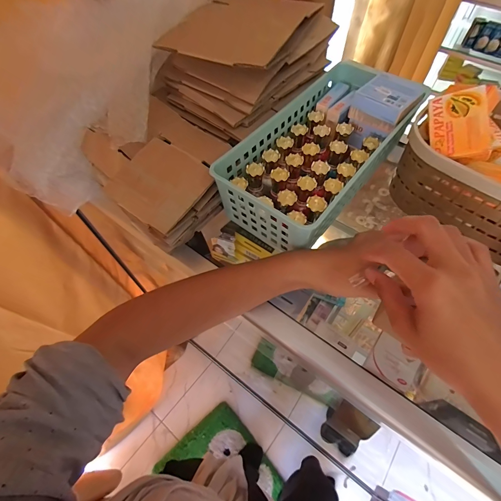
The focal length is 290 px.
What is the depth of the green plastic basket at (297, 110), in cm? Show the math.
Edges: (375, 70), (243, 229)
True size ~ 26.6 cm
Size in pixels = sqrt((375 - 243)**2 + (229 - 70)**2) = 207 px
Distance from the camera = focal length * true size / size in pixels = 290 * 26.6 / 207 = 37.3 cm
